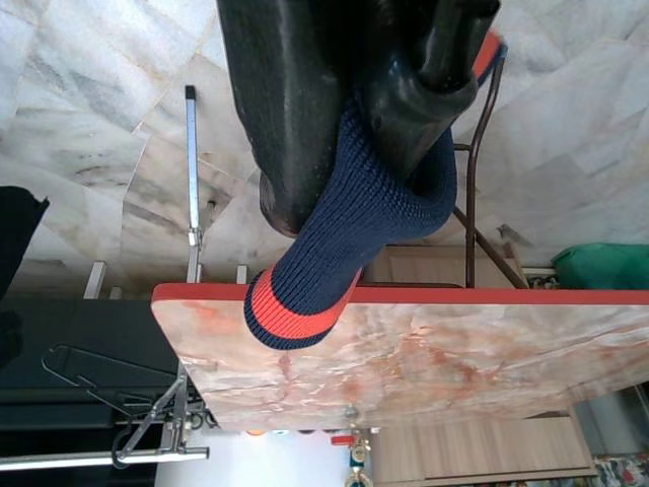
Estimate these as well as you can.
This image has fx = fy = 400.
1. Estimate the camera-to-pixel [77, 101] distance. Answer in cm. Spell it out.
one hundred centimetres
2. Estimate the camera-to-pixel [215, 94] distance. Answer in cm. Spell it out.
one hundred centimetres
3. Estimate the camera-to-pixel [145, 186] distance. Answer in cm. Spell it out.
one hundred twenty-nine centimetres
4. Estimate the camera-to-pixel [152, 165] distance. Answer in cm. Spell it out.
one hundred twenty-one centimetres
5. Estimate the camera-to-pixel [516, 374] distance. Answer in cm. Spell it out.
fifty-nine centimetres
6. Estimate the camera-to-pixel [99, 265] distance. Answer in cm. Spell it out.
one hundred sixty-five centimetres
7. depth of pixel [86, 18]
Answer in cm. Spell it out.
eighty-three centimetres
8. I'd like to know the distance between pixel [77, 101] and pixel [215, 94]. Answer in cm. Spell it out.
thirty-five centimetres
